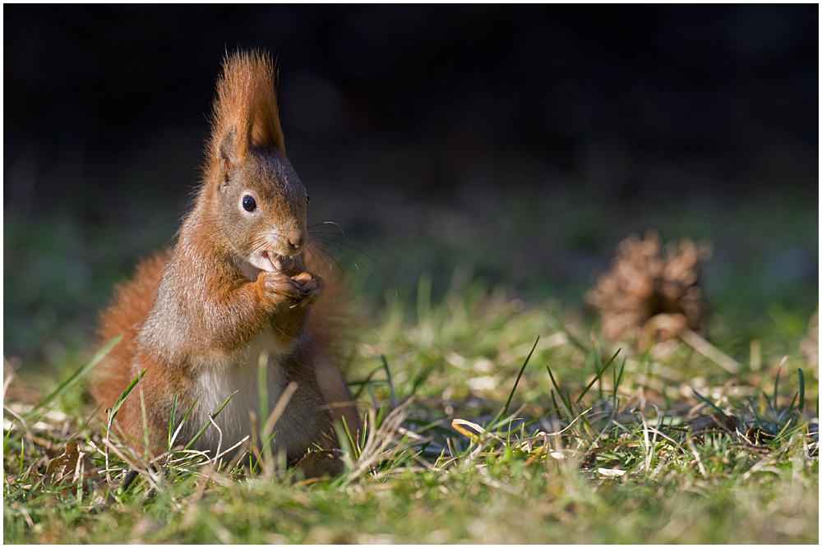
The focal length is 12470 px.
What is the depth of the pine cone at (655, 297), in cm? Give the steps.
Endpoints: (585, 297), (705, 297)
Actual size ≈ 6.9 cm
Size in pixels = 705 − 585 = 120 px
Depth = focal length × actual size ÷ size in pixels = 12470 × 6.9 ÷ 120 = 717.0 cm
